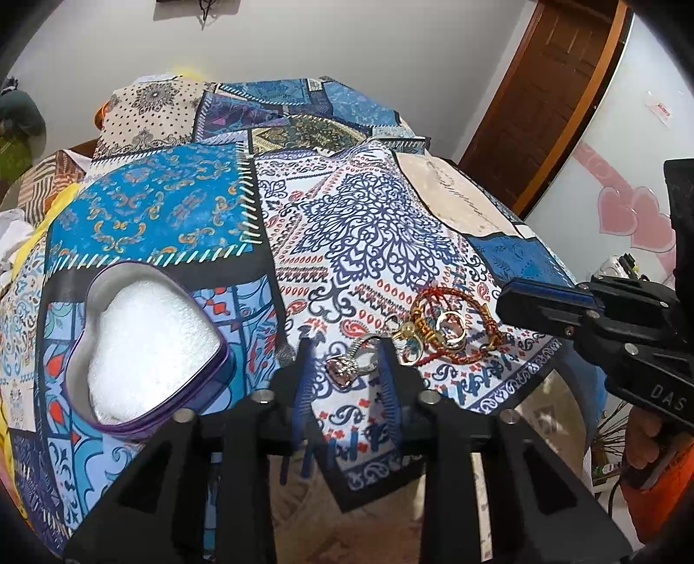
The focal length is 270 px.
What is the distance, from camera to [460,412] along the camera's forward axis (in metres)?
0.072

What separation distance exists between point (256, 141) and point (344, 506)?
0.424 meters

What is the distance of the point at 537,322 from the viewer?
9.4 centimetres

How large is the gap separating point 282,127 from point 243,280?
32.7 cm

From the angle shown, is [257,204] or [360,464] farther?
[257,204]

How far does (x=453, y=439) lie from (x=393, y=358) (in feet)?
0.157

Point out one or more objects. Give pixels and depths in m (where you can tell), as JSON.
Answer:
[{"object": "heart-shaped purple tin", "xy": [148, 347], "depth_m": 0.110}, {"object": "bedspread", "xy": [368, 225], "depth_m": 0.179}, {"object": "pink stone", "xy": [347, 368], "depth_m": 0.124}, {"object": "red braided bracelet", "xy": [460, 325]}, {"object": "wooden door", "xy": [542, 86]}]

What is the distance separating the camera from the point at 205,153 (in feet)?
0.972

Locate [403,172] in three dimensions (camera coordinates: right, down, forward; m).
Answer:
(0.063, -0.121, 0.281)

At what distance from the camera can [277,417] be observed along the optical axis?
0.072 m

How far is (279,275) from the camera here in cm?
17.2

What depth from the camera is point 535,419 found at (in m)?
0.101

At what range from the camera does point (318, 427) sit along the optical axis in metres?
0.099

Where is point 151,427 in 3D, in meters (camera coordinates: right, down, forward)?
(-0.092, 0.069, 0.085)

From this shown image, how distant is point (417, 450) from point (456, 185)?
37.2 cm

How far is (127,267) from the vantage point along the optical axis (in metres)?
0.123

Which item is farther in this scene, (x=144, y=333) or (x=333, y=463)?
(x=144, y=333)
